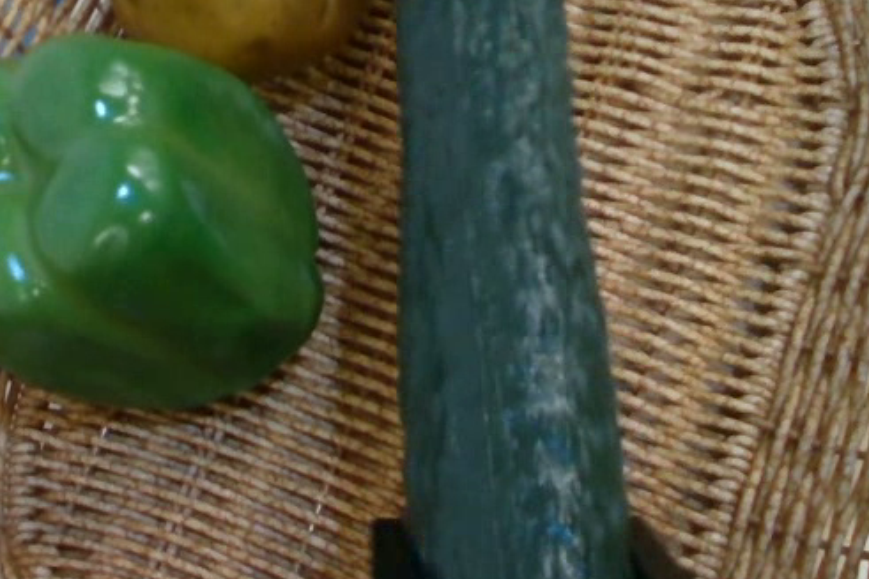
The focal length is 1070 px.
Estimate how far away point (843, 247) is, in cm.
25.6
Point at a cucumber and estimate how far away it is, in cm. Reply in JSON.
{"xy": [510, 356], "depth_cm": 15.5}
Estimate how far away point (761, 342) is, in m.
0.25
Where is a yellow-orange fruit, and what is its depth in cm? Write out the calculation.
Location: (229, 7)
Edge pixels: (117, 25), (354, 25)
Size in pixels = 354 - 117 = 237 px
True size: about 5.9 cm
Distance from the camera = focal length * true size / size in pixels = 1070 * 5.9 / 237 = 26.6 cm
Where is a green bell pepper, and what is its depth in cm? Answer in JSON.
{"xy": [119, 225], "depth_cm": 19.4}
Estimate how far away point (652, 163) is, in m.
0.27
